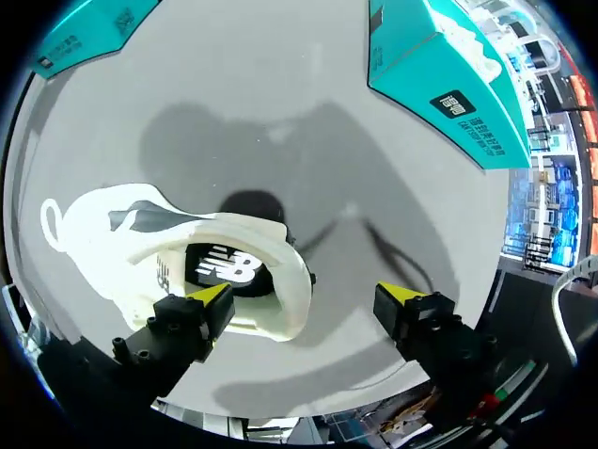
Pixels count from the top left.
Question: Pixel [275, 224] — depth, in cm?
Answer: 21.3

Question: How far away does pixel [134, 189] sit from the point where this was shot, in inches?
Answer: 6.6

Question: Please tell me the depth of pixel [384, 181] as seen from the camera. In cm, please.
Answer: 23.9

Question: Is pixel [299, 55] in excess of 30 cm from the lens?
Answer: Nope.

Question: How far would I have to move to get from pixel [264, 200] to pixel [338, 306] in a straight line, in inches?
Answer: 6.5

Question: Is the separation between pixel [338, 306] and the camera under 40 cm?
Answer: Yep.

